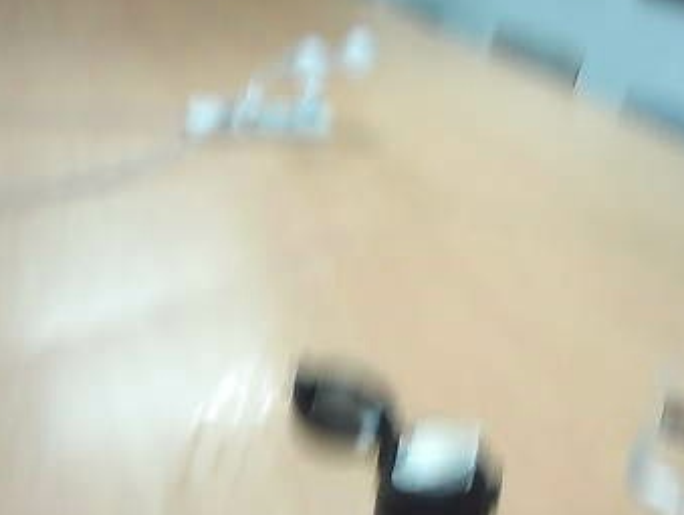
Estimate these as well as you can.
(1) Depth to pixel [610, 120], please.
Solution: 2.10 metres.
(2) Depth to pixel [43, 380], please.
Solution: 0.99 metres.
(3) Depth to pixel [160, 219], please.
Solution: 1.45 metres.
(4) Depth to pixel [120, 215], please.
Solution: 1.46 metres.
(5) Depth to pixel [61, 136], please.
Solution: 1.85 metres.
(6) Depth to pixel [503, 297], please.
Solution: 1.18 metres.
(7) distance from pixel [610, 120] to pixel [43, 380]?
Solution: 1.51 metres.
